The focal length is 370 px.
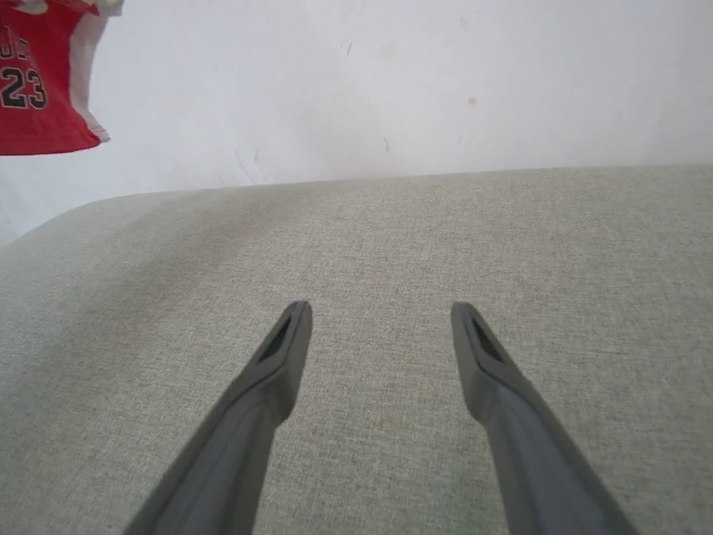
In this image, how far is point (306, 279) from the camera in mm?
259

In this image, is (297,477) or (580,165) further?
(580,165)

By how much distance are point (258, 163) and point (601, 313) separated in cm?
57.7

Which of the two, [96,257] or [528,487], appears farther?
[96,257]

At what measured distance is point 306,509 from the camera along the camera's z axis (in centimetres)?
14.9

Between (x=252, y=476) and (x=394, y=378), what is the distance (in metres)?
0.122

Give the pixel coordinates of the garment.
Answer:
(7, 82)

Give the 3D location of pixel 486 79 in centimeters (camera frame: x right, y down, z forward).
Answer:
(16.0, -23.3, 44.0)

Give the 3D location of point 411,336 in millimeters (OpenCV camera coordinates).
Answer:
(30, 37, 199)

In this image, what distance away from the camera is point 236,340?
0.226 m

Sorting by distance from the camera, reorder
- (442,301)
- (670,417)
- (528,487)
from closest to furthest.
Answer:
(528,487) → (670,417) → (442,301)

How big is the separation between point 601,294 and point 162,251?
346 mm

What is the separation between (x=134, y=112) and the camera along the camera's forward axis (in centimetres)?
65.3

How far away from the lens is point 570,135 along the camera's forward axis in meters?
0.448

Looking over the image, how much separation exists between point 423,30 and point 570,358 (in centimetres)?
42.0

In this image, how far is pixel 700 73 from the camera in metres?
0.361

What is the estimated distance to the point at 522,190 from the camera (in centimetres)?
31.9

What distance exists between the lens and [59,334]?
0.899 feet
